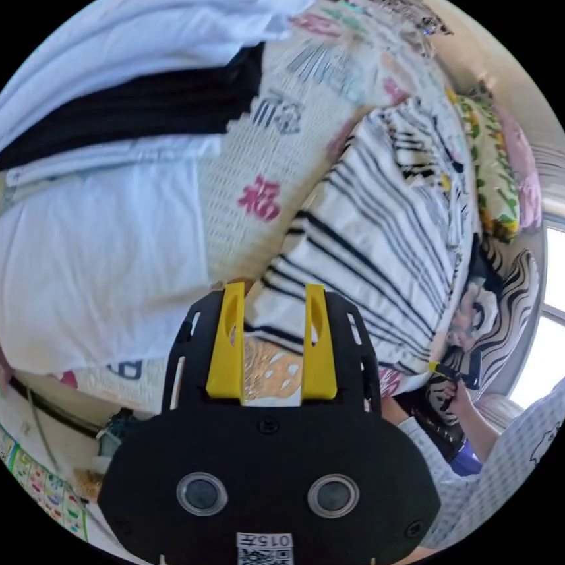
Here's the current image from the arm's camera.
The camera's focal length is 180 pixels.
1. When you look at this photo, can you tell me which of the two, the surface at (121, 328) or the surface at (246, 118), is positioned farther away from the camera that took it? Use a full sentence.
Of the two, the surface at (121, 328) and the surface at (246, 118), the farther is the surface at (246, 118).
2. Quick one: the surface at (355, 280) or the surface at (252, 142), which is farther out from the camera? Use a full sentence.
Of the surface at (252, 142) and the surface at (355, 280), the one farther from the camera is the surface at (355, 280).
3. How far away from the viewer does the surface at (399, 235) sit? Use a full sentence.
The surface at (399, 235) is at a depth of 27.8 cm.
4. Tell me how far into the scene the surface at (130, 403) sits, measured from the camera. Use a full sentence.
The surface at (130, 403) has a depth from the camera of 16.0 cm.
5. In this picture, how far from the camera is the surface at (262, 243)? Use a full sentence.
Measured from the camera, the surface at (262, 243) is 20.3 cm away.
